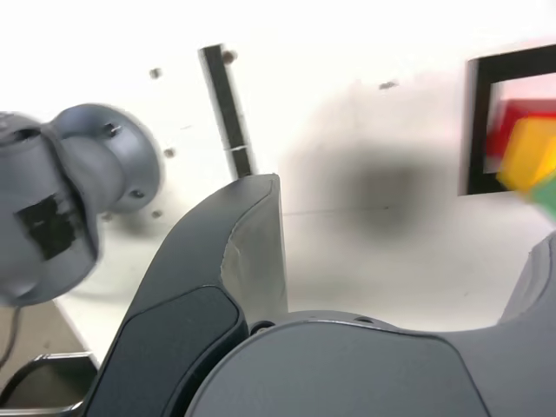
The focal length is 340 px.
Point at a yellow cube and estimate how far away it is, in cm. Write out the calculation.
Location: (530, 156)
Edge pixels: (519, 191), (545, 117)
Apparent size = √((545 − 519)² + (191 − 117)²) = 78 px
True size ≈ 4.5 cm
Depth = focal length × true size / apparent size = 340 × 4.5 / 78 = 19.6 cm
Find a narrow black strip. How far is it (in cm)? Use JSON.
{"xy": [224, 108], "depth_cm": 27.4}
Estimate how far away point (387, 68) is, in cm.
24.1
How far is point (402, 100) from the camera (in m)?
0.250
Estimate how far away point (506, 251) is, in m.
0.298
